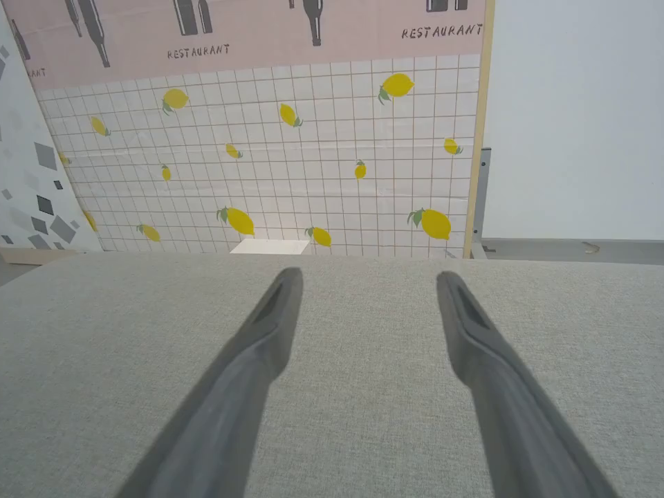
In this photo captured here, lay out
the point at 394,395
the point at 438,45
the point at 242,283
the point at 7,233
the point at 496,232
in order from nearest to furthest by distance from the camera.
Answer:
the point at 394,395 → the point at 242,283 → the point at 438,45 → the point at 496,232 → the point at 7,233

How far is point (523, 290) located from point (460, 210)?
22.25 inches

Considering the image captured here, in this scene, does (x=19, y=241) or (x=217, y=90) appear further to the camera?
(x=19, y=241)

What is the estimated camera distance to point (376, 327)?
12.71 inches

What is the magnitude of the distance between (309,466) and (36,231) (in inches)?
62.56

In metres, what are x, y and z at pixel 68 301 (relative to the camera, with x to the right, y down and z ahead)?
(-0.328, 0.065, 0.442)

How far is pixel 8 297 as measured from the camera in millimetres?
479

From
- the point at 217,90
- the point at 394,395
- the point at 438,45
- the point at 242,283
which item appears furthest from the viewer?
the point at 217,90

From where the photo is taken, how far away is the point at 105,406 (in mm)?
279

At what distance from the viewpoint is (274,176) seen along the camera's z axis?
985 millimetres

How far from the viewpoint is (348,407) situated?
0.249 meters

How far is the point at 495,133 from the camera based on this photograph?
36.96 inches

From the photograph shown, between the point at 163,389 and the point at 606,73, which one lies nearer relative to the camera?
the point at 163,389

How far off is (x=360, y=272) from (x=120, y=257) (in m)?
0.396

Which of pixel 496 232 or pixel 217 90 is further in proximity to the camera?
pixel 496 232

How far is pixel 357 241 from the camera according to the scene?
1.011 meters

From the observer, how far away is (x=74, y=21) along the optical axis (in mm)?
931

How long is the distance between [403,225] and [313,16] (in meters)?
0.555

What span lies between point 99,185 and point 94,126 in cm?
19.4

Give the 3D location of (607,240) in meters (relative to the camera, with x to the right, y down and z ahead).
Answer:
(0.853, -0.026, 0.987)

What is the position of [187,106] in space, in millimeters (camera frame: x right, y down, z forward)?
(-393, -387, 956)

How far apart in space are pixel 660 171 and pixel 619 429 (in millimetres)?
1036

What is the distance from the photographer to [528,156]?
94.3 centimetres
